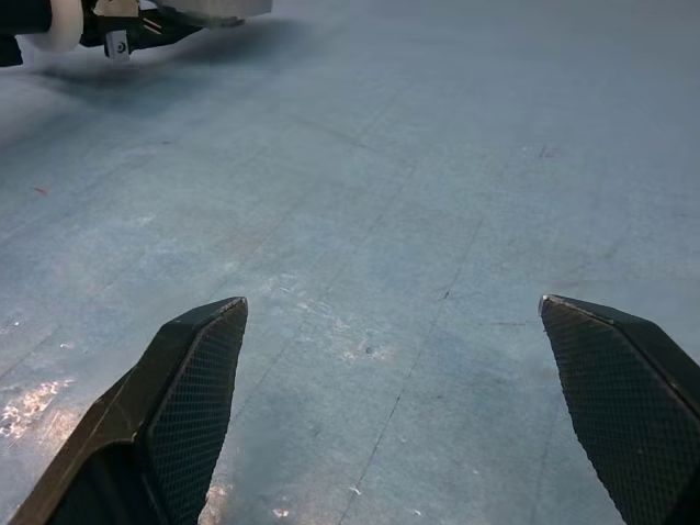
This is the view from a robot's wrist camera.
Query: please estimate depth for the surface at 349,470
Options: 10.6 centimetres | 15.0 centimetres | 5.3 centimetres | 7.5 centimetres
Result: 10.6 centimetres
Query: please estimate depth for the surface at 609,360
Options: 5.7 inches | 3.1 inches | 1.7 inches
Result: 3.1 inches
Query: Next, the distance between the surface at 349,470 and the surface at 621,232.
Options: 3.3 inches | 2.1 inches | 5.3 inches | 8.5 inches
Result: 5.3 inches
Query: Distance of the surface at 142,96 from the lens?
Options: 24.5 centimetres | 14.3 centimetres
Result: 24.5 centimetres
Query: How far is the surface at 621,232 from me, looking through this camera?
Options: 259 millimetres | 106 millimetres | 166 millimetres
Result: 166 millimetres
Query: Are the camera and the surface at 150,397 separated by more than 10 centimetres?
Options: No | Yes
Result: No
